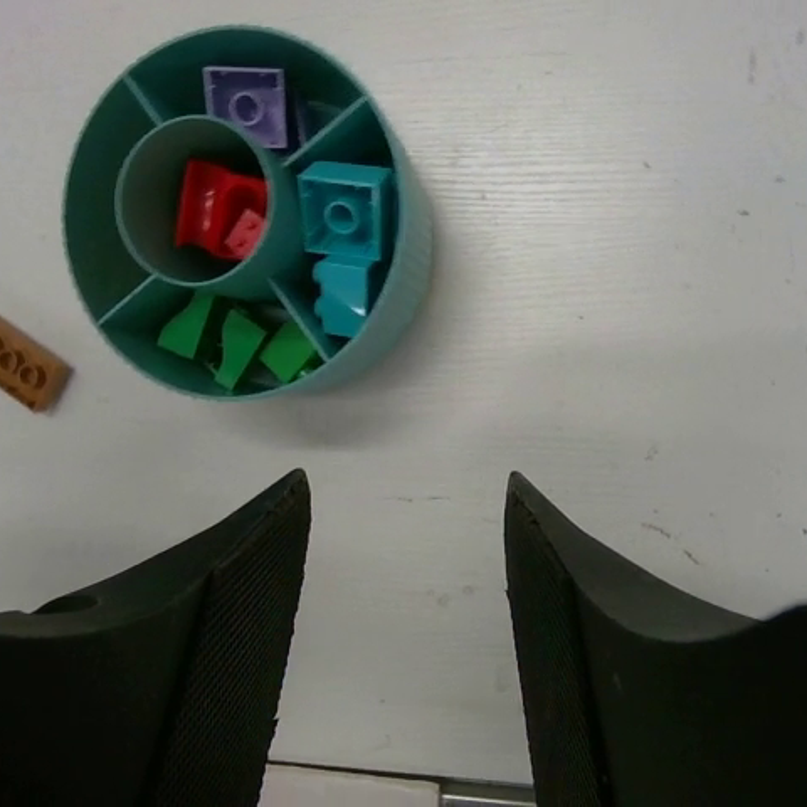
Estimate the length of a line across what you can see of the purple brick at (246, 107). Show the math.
Actual size ≈ 3.3 cm
Endpoints: (207, 107), (284, 107)
Size in pixels = 284 - 207 = 77 px
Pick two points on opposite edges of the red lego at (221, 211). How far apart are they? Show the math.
Actual size ≈ 3.2 cm
Endpoints: (213, 253), (229, 172)
Size in pixels = sqrt((229 - 213)^2 + (253 - 172)^2) = 83 px
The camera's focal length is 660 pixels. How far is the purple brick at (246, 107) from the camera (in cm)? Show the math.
Distance = focal length * actual size / size in pixels = 660 * 3.3 / 77 = 28.3 cm
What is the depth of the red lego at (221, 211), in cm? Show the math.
Distance = focal length * actual size / size in pixels = 660 * 3.2 / 83 = 25.4 cm
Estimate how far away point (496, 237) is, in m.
0.339
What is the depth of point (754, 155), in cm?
31.5
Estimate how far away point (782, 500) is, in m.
0.323
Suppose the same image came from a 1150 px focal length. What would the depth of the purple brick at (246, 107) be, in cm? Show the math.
Distance = focal length * actual size / size in pixels = 1150 * 3.3 / 77 = 49.3 cm
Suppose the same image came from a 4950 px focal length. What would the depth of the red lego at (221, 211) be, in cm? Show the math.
Distance = focal length * actual size / size in pixels = 4950 * 3.2 / 83 = 190.8 cm
